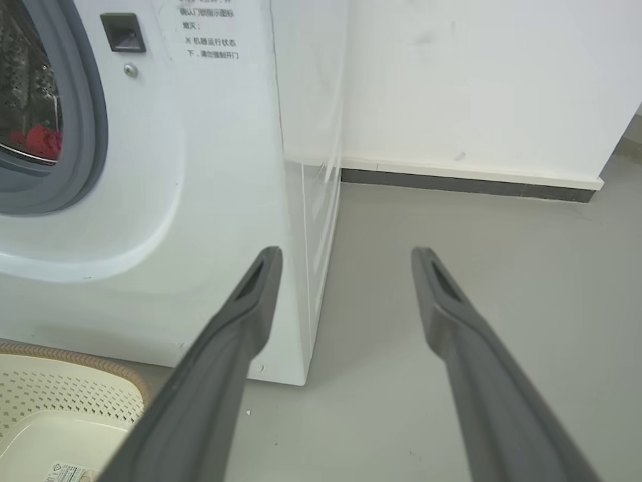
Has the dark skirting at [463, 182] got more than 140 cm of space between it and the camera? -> No
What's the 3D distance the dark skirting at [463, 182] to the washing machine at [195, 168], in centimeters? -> Roughly 78.6 cm in a straight line.
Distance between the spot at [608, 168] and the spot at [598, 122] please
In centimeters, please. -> Estimated: 38.5 cm.
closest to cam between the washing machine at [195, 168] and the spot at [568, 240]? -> The washing machine at [195, 168] sits closer.
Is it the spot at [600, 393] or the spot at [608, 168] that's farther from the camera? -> Looks like the spot at [608, 168].
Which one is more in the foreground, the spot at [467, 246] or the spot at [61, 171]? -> Pretty sure it's the spot at [61, 171].
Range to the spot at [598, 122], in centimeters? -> It's about 70.4 cm away.
